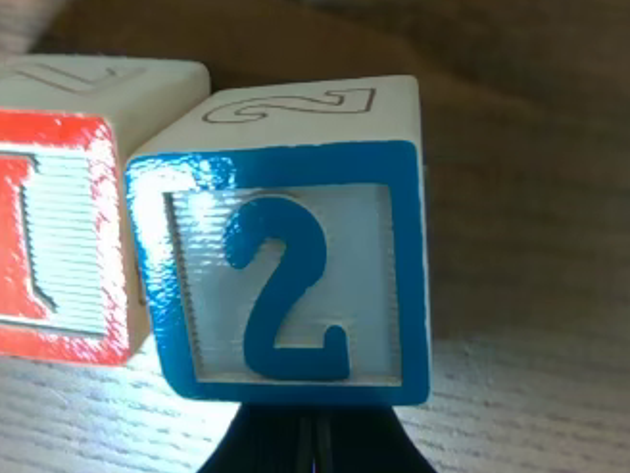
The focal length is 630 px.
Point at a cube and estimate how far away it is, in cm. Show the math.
Position in the image: (275, 185)
Opposite edges: (140, 252), (424, 239)
Apparent size = √((424 - 140)² + (252 - 239)²) = 284 px
Physical size ≈ 2.9 cm
Distance from the camera = focal length × physical size / apparent size = 630 × 2.9 / 284 = 6.4 cm
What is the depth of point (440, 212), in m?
0.090
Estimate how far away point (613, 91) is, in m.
0.081
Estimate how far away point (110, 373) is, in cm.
10.9
